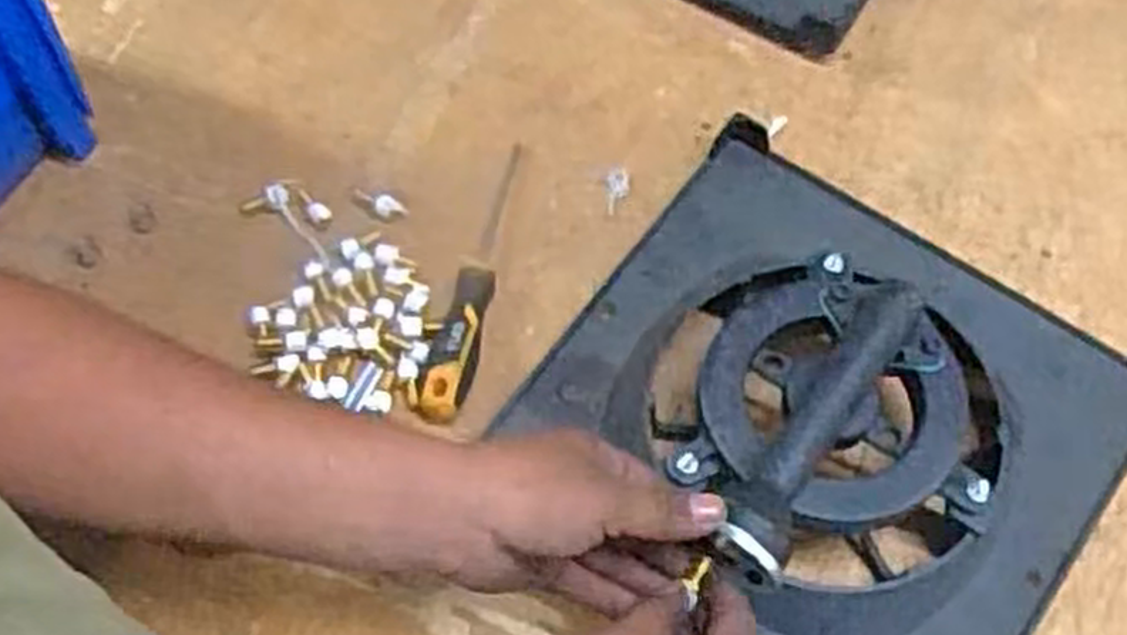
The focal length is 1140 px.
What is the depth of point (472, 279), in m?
0.656
